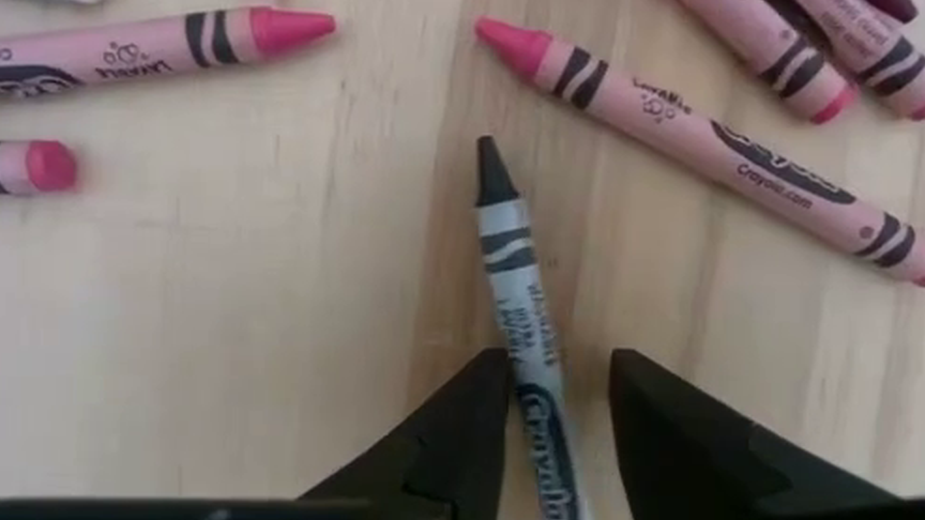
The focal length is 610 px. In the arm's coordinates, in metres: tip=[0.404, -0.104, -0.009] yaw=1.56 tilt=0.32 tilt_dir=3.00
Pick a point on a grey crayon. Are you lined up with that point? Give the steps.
Grey crayon: pixel (528, 367)
Where the gripper would land: (567, 370)
Gap right in the picture: about -0.008 m
Gap up in the picture: about 0.002 m
Picture right, in the arm's axes = (cos(yaw), sin(yaw)) = (cos(1.56), sin(1.56)) = (0.011, 1.000)
Picture up, in the arm's axes = (-sin(yaw), cos(yaw)) = (-1.000, 0.011)
Move = gap right * picture right + gap up * picture up = -0.008 * (0.011, 1.000) + 0.002 * (-1.000, 0.011) = (-0.002, -0.008) m
Target = tip + move = (0.404, -0.104) + (-0.002, -0.008) = (0.402, -0.112) m
Distance to move = sqrt((-0.002)^2 + (-0.008)^2) = 0.008 m
Lined up (within 0.02 m)? 0.008 < 0.02, so yes
